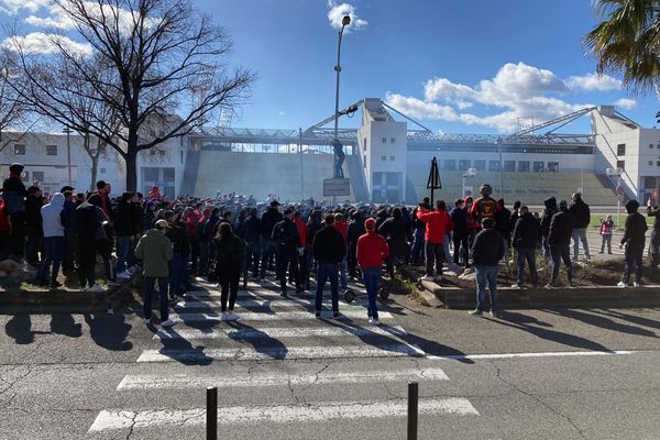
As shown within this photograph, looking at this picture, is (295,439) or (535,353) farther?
(535,353)

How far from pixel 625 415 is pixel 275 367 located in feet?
12.3

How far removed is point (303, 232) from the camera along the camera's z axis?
1054 cm

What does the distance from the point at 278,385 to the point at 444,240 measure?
22.6ft

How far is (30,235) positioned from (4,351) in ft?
14.4

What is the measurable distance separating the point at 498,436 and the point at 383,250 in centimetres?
419

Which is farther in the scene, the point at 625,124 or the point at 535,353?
the point at 625,124

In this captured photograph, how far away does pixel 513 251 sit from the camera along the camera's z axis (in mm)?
11797

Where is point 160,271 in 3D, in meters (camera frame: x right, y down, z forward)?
(-2.74, 0.83, 7.62)

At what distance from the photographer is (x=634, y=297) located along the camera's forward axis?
30.8 ft

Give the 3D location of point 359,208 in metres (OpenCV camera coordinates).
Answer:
(0.89, -0.35, 14.37)

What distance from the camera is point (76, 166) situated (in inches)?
2219

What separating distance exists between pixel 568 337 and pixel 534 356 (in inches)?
52.0

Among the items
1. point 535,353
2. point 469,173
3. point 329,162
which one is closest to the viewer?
point 535,353

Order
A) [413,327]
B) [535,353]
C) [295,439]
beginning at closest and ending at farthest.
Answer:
[295,439], [535,353], [413,327]

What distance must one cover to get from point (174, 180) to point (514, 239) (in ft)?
183

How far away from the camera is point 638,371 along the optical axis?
5.77 meters

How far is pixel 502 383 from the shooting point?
536 cm

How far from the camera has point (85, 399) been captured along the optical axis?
4.81 meters

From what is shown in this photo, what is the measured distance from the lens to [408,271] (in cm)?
1165

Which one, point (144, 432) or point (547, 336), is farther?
point (547, 336)

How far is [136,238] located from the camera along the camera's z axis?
420 inches

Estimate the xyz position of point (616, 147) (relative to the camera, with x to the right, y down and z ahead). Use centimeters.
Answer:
(4467, -1123, 7362)
